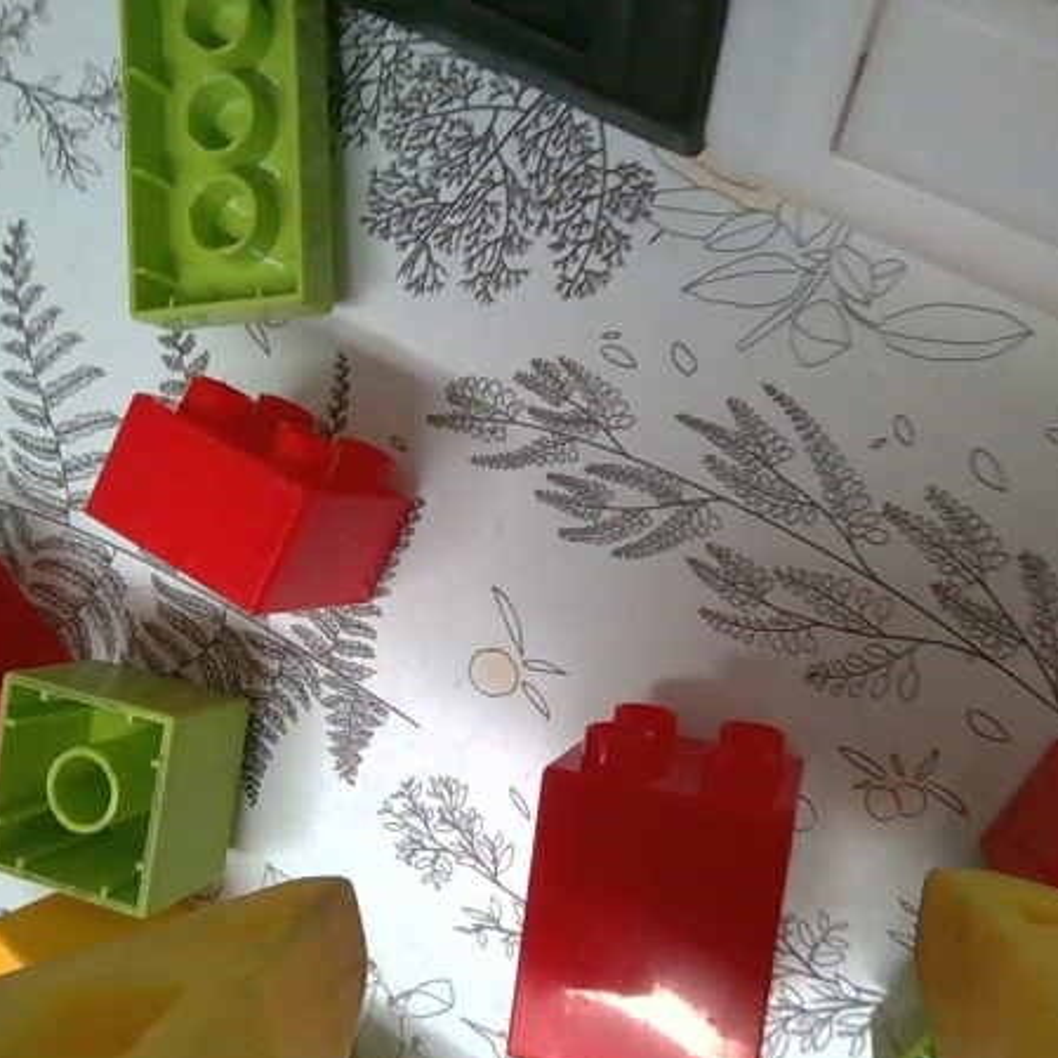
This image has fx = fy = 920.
Swiping on a touchscreen showing this image from the green brick located at [116, 759] straight over to the red two-stud brick located at [279, 517], would the swipe go left or right? -> right
Which way, right or left, should the green brick located at [116, 759] be pushed, as seen from the camera, to bring it to the middle of the picture? -> right
If objects in the photo were listed from top to bottom, which of the red two-stud brick located at [279, 517] or the green brick located at [116, 759] would come later? -> the green brick
If y counts upward from the bottom of the image, does min(y of the green brick located at [116, 759], y of the red two-stud brick located at [279, 517]) equal the y of the green brick located at [116, 759]? -> yes
